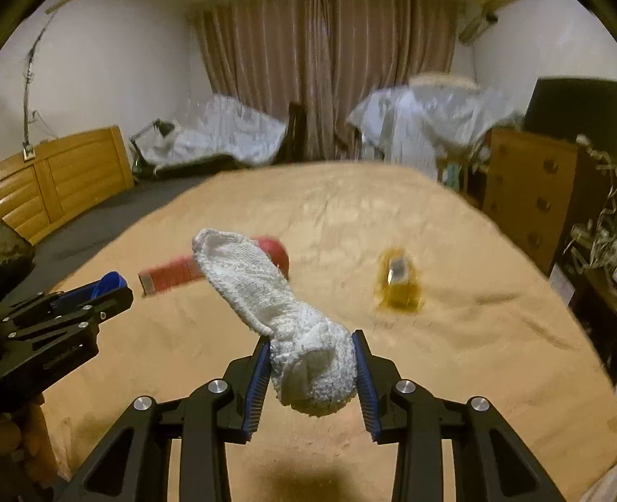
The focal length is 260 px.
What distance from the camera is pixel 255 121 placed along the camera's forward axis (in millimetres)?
2209

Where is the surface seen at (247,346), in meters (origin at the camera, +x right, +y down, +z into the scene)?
(-0.068, 0.104, 0.262)

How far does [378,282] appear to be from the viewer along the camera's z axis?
0.346 meters

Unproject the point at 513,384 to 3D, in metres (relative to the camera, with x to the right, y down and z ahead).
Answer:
(0.203, 0.127, 0.165)

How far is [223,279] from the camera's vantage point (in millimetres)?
105

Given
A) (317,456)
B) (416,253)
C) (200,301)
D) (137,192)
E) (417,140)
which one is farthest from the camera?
(417,140)

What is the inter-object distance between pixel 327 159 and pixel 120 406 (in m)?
2.539

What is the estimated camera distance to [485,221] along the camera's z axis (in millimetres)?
517

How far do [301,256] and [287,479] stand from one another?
1.138ft

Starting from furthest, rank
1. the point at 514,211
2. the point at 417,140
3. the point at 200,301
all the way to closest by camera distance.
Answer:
the point at 417,140, the point at 514,211, the point at 200,301

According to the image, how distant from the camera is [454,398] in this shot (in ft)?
0.575

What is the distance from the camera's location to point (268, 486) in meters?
0.129

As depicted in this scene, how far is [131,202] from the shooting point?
107.8 centimetres

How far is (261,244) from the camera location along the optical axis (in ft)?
1.097

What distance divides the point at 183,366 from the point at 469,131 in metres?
2.068

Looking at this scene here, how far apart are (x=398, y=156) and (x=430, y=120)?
38.5 centimetres

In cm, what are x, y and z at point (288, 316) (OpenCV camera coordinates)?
(-0.9, 2.8, 10.8)

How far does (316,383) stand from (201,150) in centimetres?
206.9

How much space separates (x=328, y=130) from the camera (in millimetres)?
2304

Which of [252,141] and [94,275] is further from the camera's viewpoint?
[252,141]

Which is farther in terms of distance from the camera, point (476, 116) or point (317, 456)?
point (476, 116)

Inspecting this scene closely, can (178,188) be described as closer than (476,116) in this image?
Yes

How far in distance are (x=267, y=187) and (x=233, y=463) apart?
895mm
